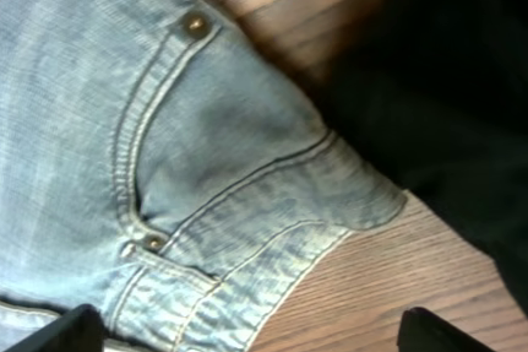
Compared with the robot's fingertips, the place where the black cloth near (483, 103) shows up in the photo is higher.
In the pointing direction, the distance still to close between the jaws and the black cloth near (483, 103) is 5.0 centimetres.
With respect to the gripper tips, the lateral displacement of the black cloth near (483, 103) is 7.2 centimetres right.
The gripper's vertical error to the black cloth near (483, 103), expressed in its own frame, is 4.3 centimetres up.
